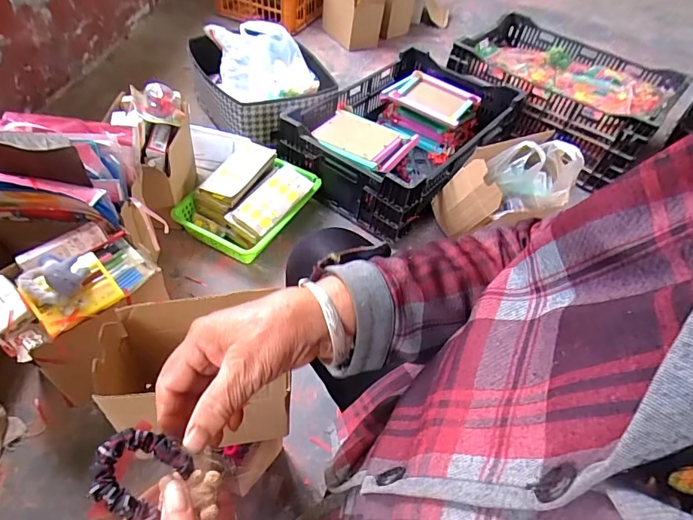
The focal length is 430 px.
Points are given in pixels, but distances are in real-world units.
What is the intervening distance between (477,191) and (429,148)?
1.235 feet

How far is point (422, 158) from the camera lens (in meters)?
1.335

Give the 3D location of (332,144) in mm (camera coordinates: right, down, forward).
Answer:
(-37, -282, 1082)

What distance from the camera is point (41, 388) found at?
2.476 ft

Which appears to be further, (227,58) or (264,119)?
(227,58)

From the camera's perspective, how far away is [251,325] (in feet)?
0.862

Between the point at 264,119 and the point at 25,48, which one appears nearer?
the point at 264,119

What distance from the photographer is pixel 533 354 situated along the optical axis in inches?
8.78

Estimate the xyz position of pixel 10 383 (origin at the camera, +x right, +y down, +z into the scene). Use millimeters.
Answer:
(-619, 227, 742)

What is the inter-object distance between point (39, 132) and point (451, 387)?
32.05 inches

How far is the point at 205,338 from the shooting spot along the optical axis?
0.265 metres

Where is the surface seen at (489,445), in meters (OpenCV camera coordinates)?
(0.064, 0.085, 0.197)

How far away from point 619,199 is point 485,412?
123mm

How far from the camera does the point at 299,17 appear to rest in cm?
197.4

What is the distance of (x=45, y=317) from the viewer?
58.5 cm

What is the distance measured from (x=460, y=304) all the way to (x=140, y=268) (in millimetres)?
583

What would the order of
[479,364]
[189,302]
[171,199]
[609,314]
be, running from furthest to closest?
[171,199]
[189,302]
[479,364]
[609,314]

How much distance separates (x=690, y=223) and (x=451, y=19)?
2.284m

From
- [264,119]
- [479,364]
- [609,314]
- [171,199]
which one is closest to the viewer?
[609,314]

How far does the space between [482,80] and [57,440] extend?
1402 mm

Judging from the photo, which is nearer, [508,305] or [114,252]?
[508,305]

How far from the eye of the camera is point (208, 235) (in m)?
0.973

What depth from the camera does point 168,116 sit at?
3.193 feet
